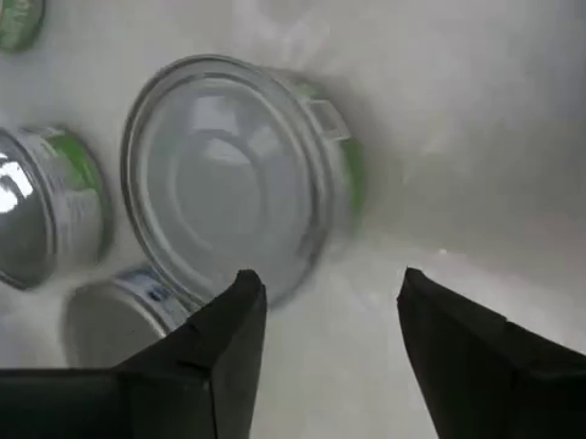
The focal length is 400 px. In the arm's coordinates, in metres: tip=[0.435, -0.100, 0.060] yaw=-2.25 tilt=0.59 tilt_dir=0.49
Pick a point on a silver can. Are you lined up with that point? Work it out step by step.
Silver can: pixel (28, 182)
Going straight down, the gripper lands at: (384, 262)
Gap right in the image ≈ -0.158 m
Gap up in the image ≈ 0.029 m
Image right, in the arm's axes = (cos(yaw), sin(yaw)) = (cos(-2.25), sin(-2.25)) = (-0.628, -0.778)
Image up, in the arm's axes = (-sin(yaw), cos(yaw)) = (0.778, -0.628)
Move = gap right × image right + gap up × image up = -0.158 × (-0.628, -0.778) + 0.029 × (0.778, -0.628) = (0.122, 0.105) m
Goal = tip + move = (0.435, -0.100) + (0.122, 0.105) = (0.557, 0.005) m
Length of the move = √(0.122² + 0.105²) = 0.161 m
Lined up (within 0.02 m)? 0.161 ≥ 0.02, so no
